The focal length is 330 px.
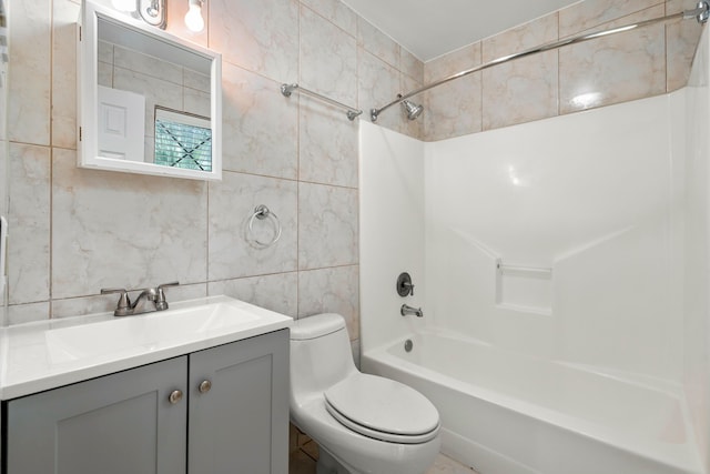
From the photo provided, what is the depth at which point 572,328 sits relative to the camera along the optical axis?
1896mm

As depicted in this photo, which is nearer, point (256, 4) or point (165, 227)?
point (165, 227)

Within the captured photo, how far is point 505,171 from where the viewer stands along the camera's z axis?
2154mm

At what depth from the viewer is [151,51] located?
3.80 feet

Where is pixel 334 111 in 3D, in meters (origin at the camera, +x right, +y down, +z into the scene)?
(-0.12, -0.70, 1.87)

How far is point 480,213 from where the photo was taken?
7.41ft

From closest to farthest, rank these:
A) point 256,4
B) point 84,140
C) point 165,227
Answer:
point 84,140, point 165,227, point 256,4

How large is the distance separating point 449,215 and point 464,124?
2.15 ft

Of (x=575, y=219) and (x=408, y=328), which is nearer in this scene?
(x=575, y=219)

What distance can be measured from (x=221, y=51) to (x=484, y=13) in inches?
61.9

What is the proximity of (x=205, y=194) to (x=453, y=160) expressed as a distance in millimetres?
1719

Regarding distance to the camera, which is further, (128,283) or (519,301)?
(519,301)

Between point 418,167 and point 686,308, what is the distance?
1639 mm

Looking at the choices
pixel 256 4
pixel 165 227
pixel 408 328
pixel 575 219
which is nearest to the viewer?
pixel 165 227

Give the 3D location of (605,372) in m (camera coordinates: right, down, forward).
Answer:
(1.35, 0.73, 1.79)

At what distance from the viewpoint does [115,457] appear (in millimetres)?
757

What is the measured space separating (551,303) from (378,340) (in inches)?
41.4

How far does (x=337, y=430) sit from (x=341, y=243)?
3.11 ft

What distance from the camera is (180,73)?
124cm

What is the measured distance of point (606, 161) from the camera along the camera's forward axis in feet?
5.94

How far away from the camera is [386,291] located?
84.6 inches

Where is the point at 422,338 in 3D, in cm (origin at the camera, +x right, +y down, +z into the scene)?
(47, 71, 233)

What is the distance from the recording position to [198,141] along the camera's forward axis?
4.17 feet
